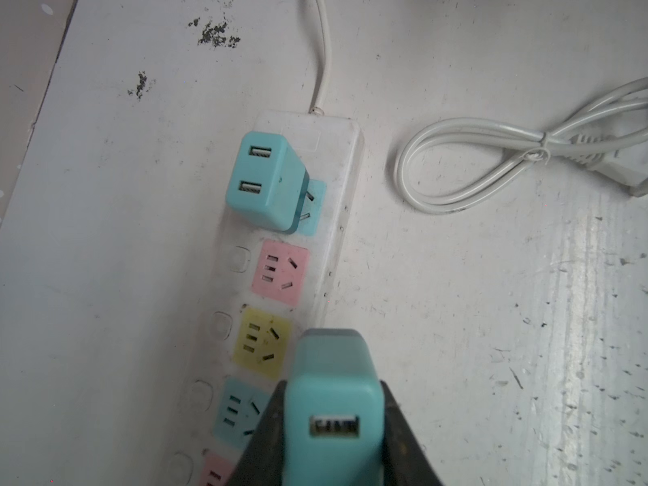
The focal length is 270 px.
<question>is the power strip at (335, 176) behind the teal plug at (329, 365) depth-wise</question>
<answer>Yes.</answer>
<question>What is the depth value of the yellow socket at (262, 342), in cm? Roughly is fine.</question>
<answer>17 centimetres.</answer>
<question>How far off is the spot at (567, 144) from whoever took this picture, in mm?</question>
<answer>154 millimetres.</answer>
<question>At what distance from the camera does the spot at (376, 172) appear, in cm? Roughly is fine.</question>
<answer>20 centimetres.</answer>
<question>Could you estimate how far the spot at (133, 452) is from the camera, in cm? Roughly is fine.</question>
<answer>22 centimetres.</answer>
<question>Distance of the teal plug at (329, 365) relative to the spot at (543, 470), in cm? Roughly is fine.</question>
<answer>16 centimetres.</answer>
